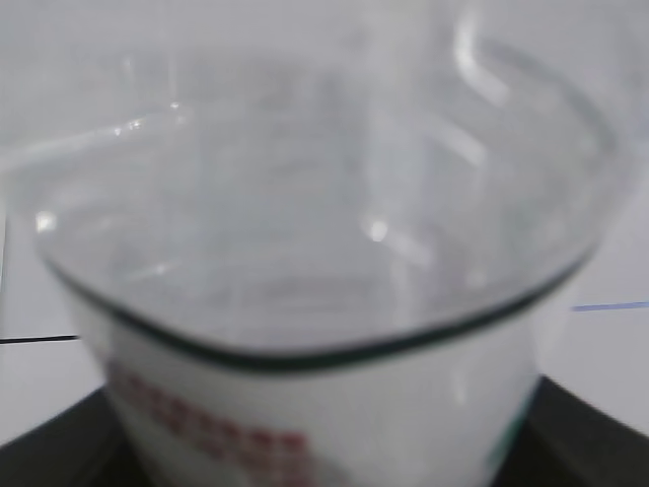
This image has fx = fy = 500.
Prompt: how far is it the surface at [571, 433] to the surface at [45, 451]
Tell me briefly.
Response: Looks like 7.1 centimetres.

Prompt: How far does the camera sit from the surface at [132, 445]? Tell me briefly.
Response: That's 6.8 centimetres.

Prompt: Work out how far the surface at [556, 444] is from the camera's viewpoint. Tell me briefly.
Response: About 6.7 centimetres from the camera.

